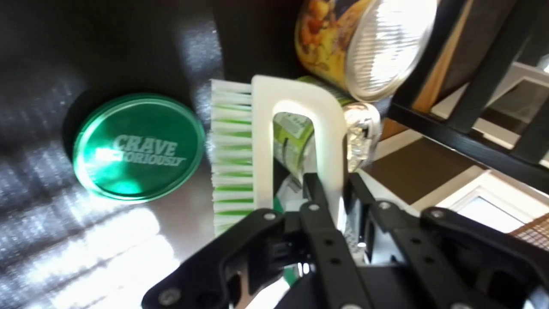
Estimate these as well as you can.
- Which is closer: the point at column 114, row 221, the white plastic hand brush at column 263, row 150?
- the white plastic hand brush at column 263, row 150
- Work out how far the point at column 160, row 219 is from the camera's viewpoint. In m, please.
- 0.278 m
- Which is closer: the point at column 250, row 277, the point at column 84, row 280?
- the point at column 250, row 277
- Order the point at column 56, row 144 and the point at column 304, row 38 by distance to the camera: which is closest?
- the point at column 56, row 144
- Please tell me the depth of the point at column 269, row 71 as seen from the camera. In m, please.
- 0.260 m
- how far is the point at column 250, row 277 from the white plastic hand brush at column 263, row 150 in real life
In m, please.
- 0.061 m
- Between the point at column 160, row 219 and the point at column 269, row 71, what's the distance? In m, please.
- 0.160 m
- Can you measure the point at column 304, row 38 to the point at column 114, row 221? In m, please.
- 0.208 m
